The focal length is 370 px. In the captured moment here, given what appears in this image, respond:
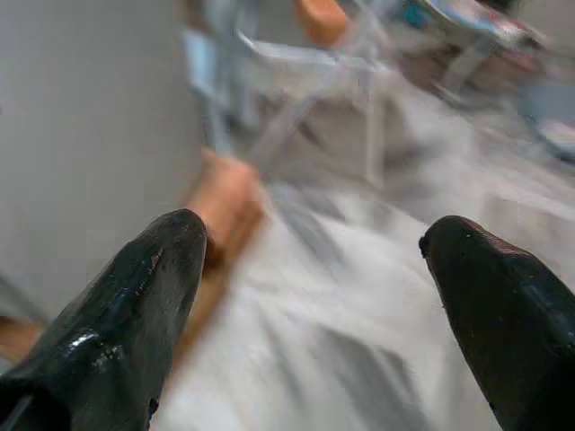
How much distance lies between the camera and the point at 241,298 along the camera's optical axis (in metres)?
0.888

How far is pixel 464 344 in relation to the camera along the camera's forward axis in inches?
3.32

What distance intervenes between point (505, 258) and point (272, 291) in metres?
0.856

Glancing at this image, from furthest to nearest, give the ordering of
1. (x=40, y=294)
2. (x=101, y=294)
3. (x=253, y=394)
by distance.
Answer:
1. (x=253, y=394)
2. (x=40, y=294)
3. (x=101, y=294)

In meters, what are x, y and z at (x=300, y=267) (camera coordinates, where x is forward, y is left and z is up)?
(0.951, -0.036, -0.143)

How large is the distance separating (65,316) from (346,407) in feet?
2.762

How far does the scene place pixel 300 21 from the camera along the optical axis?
91.3cm

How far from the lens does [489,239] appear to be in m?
0.081

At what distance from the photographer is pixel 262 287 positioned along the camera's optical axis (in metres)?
0.908

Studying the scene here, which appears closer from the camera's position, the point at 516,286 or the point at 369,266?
the point at 516,286

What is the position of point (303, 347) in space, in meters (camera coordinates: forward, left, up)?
(0.835, -0.038, -0.309)

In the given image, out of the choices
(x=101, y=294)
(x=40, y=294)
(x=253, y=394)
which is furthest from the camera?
(x=253, y=394)

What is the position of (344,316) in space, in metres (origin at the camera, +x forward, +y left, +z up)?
(0.881, -0.140, -0.252)

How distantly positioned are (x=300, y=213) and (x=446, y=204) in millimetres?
468

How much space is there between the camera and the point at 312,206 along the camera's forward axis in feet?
3.565

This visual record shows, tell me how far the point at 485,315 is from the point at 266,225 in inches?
37.65

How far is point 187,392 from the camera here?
762 mm

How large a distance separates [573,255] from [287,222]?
0.830 meters

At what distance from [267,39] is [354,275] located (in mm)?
628

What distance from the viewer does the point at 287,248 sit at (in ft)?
3.235

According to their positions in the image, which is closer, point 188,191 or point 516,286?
point 516,286

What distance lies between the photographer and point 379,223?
106.7 centimetres

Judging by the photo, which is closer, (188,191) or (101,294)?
(101,294)
